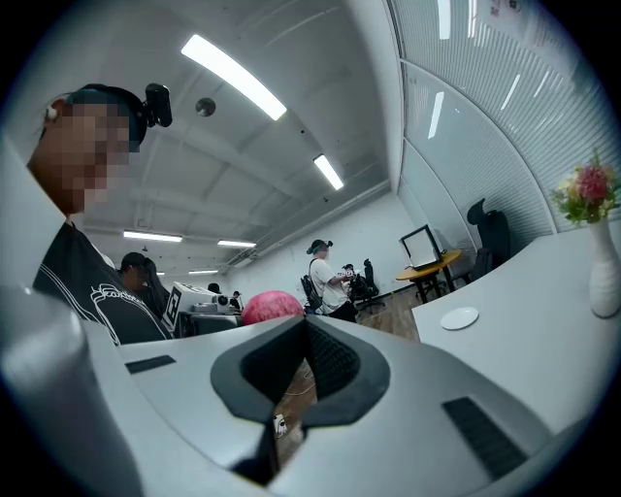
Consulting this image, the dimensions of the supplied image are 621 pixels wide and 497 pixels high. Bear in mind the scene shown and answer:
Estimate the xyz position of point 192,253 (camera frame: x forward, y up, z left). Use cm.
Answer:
(491.7, -34.7, 462.6)

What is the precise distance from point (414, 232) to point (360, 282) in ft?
7.806

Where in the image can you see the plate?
(459, 318)

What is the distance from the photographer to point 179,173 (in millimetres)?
2288

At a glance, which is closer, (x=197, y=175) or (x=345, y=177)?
(x=197, y=175)

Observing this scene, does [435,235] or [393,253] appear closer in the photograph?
[435,235]

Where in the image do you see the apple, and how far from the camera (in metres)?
(272, 307), 0.146 metres

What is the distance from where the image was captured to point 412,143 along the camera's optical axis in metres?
1.467

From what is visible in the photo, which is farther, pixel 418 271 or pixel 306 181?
pixel 306 181

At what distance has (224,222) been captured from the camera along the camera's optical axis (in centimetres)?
438.0

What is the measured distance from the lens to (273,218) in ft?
17.057

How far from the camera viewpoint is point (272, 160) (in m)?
3.004

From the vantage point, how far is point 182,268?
18.227ft

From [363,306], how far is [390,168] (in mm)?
3471

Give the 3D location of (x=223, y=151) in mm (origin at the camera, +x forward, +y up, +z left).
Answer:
(2351, 1828, 1679)

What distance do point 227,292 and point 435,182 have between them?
832.0 centimetres

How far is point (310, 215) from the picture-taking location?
5040 mm

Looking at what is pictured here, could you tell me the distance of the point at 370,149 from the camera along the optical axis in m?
3.377

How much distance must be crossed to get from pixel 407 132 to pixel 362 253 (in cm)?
325.5
